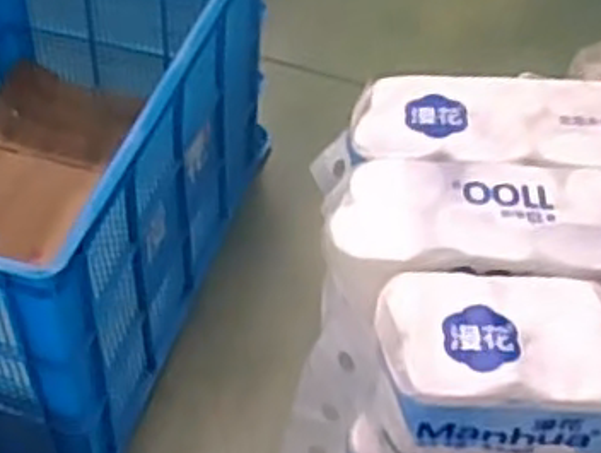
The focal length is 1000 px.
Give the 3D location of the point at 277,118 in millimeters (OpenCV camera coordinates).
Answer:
(-42, -192, 1786)

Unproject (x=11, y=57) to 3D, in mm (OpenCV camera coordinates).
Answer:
(-551, -323, 1850)

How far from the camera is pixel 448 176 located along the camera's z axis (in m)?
0.835

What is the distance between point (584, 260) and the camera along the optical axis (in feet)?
2.527

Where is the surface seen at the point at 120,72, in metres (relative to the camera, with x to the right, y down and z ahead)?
(-0.341, -0.292, 1.861)

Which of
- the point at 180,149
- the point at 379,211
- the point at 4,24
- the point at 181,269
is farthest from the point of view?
the point at 4,24

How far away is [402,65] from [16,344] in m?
1.290

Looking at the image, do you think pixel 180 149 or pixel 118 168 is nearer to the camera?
pixel 118 168

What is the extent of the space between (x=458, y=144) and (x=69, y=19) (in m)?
1.159

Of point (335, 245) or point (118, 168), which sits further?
point (118, 168)

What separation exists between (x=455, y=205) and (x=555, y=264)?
0.090 metres

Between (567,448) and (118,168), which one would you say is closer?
(567,448)

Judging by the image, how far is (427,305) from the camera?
2.441 feet

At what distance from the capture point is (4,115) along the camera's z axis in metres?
1.855

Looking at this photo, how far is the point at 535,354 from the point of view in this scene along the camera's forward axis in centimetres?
71.9

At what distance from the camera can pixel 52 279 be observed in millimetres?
1076

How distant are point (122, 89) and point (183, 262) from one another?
0.463m

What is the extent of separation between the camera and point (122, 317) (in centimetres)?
134.2

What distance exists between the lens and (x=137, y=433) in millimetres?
1470

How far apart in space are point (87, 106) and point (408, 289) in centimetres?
126.4

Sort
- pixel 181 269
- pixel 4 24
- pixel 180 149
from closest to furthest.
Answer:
pixel 180 149 < pixel 181 269 < pixel 4 24

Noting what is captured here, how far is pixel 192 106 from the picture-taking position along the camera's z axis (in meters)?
1.438

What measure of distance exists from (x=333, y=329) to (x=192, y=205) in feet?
2.550
